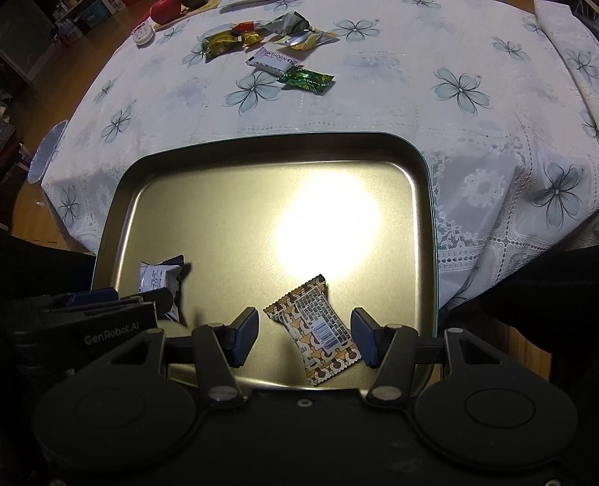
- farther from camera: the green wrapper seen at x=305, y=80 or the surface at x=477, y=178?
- The green wrapper seen at x=305, y=80.
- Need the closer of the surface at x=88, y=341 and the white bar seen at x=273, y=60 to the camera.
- The surface at x=88, y=341.
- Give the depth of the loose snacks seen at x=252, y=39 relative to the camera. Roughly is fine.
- About 32 cm.
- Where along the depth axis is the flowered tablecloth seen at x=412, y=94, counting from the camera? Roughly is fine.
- About 26 cm.
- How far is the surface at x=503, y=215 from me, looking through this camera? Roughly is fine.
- About 23 cm.
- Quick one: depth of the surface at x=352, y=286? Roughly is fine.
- About 21 cm.
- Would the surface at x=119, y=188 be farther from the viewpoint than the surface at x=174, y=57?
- No.
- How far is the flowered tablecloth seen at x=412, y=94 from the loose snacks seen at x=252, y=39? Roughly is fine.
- About 24 cm.
